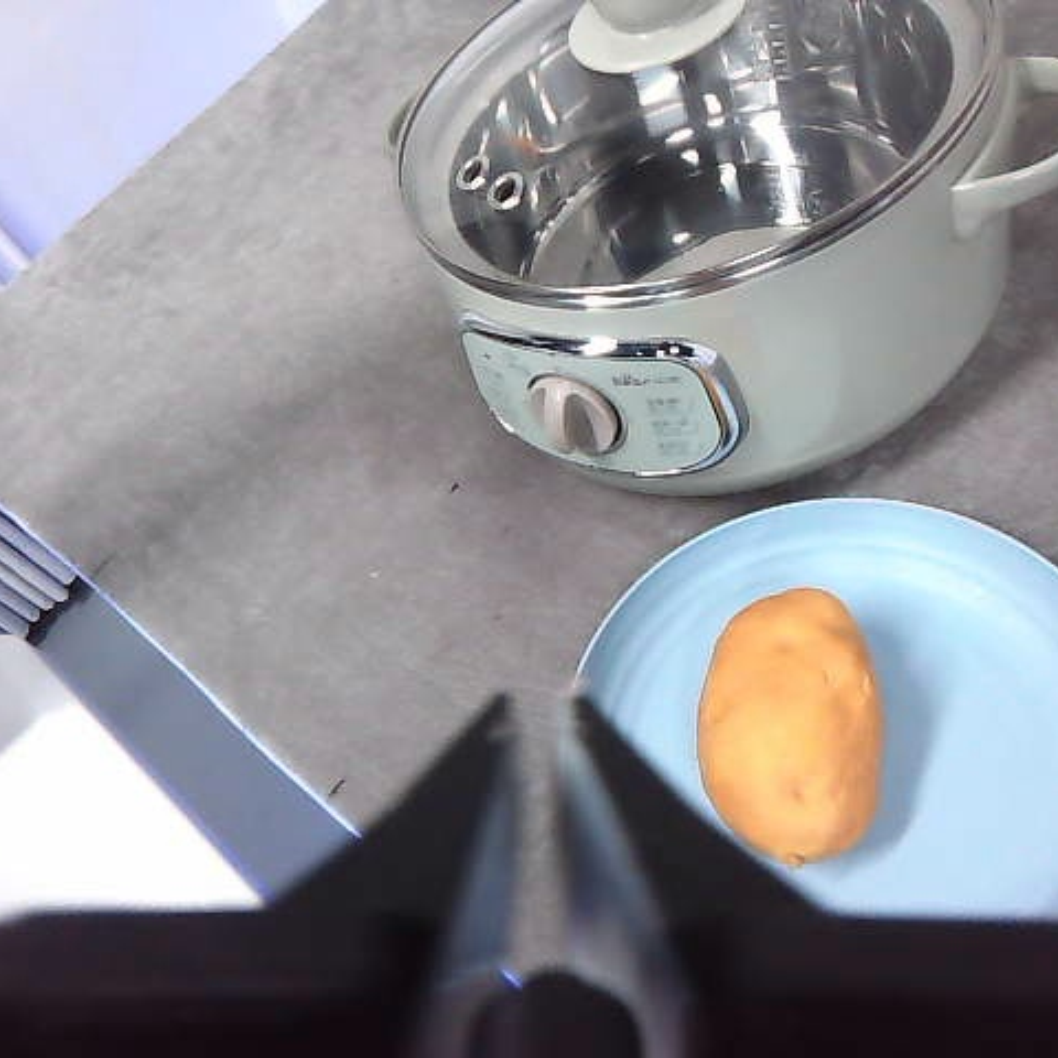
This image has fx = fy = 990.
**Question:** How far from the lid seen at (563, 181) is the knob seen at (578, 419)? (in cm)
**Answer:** 15.0

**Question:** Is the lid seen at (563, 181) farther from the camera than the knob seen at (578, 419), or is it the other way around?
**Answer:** lid

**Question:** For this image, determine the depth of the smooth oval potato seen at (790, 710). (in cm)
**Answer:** 31.9

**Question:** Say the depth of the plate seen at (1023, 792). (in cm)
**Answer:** 33.7

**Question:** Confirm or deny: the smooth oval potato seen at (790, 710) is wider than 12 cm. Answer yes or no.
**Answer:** No

